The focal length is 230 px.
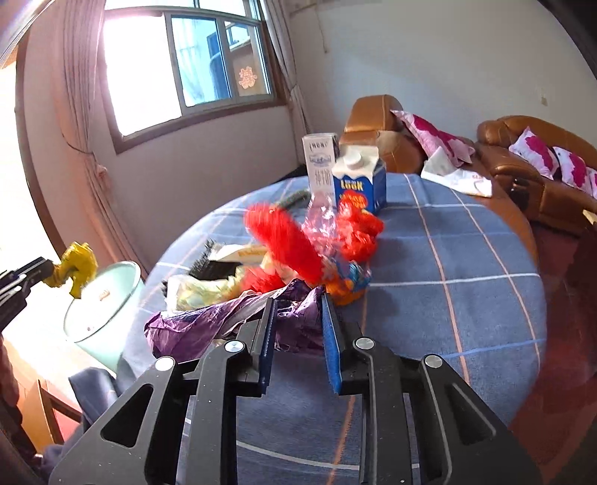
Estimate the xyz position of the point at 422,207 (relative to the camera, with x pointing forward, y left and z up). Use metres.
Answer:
(0.348, -0.218, 0.064)

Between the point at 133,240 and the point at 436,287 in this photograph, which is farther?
the point at 133,240

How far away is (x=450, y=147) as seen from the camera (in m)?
1.181

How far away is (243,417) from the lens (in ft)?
0.429

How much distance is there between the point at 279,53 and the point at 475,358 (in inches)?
105.92

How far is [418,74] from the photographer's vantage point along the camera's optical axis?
1.607 m

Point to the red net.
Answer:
[283, 243]

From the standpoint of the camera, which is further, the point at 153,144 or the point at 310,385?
the point at 153,144

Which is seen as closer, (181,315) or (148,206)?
(181,315)

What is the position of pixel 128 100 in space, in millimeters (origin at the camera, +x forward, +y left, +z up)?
(905, 1007, 867)

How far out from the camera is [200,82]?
4.404ft

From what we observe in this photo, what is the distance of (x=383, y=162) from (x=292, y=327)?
326 mm

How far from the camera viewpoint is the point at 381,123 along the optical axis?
111.6cm

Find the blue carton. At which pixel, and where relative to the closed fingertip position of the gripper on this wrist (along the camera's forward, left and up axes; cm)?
(360, 186), offset (21.4, -10.0, 12.8)

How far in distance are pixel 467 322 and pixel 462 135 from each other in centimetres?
254.8

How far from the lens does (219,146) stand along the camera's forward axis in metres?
1.574

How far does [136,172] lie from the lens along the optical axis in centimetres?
105.6

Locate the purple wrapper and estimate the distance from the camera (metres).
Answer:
(209,324), 0.129 metres

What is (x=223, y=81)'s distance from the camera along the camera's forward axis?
1523 millimetres

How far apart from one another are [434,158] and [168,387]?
1.372 meters
